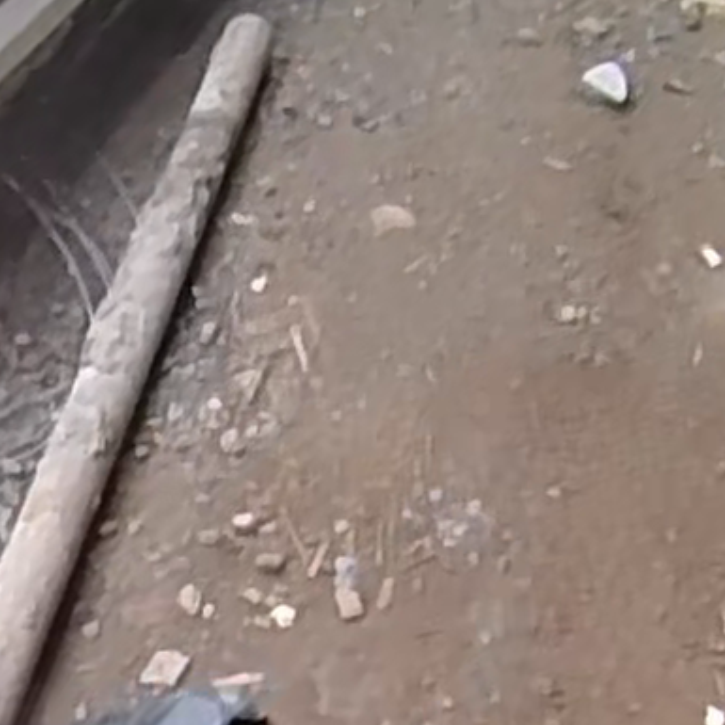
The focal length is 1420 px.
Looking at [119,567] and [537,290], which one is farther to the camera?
[537,290]

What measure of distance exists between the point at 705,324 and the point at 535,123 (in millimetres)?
272

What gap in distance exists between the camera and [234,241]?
119.1 cm

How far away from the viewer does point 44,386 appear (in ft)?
3.628

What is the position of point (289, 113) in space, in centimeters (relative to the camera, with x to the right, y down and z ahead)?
(-6.8, -22.9, 129.7)

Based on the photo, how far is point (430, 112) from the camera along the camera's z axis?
130.5cm

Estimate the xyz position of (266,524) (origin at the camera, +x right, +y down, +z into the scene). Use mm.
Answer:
(-69, 115, 1028)

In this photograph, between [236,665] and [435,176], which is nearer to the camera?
[236,665]

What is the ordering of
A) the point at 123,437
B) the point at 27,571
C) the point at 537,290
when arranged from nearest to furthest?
the point at 27,571 → the point at 123,437 → the point at 537,290

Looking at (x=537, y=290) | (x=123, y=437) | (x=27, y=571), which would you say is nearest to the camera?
(x=27, y=571)

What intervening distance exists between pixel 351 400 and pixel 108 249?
0.252 metres

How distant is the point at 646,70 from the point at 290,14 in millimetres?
353

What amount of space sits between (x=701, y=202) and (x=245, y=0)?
0.508m

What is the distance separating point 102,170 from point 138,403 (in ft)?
0.787

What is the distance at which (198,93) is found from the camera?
1.256 m

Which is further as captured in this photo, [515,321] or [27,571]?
[515,321]

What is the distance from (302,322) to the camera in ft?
3.754

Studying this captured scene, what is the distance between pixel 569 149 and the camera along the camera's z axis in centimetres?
127.0

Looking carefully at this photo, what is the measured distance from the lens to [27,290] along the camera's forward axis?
1.156 meters

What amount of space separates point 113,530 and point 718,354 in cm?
48.4

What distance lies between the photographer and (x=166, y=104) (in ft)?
4.204

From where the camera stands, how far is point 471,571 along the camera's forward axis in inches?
39.65

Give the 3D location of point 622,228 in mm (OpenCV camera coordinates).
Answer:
(220, -113, 1199)
